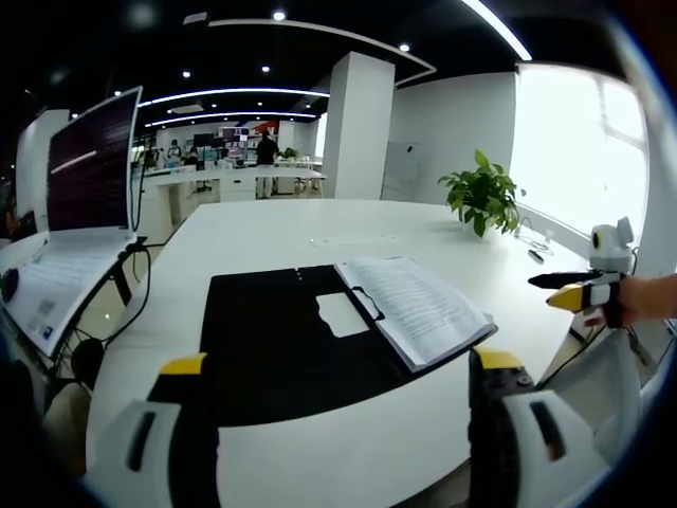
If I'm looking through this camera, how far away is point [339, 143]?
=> 2.657 metres
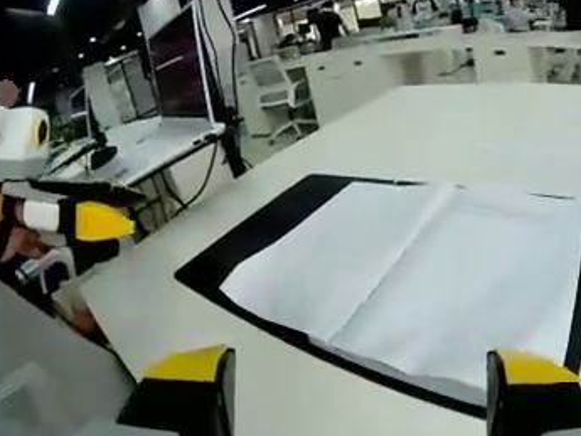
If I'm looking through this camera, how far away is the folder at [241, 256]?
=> 0.484 metres
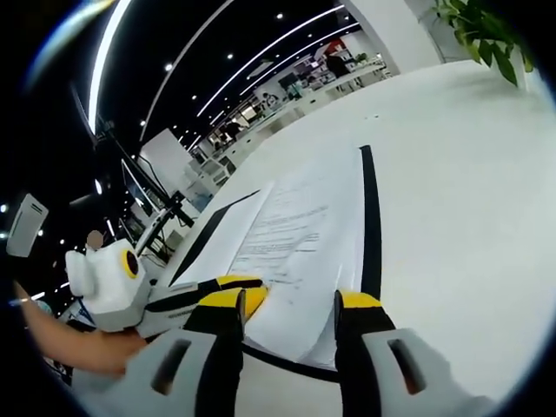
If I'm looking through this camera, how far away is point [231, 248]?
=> 0.298 metres
